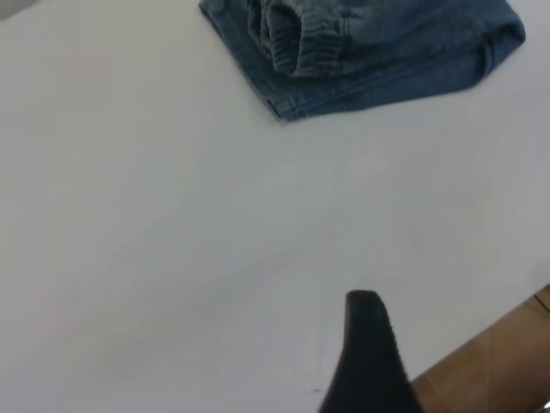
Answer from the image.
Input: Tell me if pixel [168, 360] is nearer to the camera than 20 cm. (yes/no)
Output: No.
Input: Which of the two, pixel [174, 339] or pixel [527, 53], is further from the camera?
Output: Pixel [527, 53] sits farther back.
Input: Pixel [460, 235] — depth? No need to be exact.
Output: It's 48 cm away.
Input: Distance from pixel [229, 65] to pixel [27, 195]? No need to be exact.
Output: That's roughly 25 cm.
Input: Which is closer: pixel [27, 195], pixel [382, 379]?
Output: Pixel [382, 379] is in front.
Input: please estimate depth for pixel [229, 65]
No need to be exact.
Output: 57 cm, roughly.
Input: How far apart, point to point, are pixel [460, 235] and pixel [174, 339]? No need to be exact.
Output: Straight line: 27 cm.
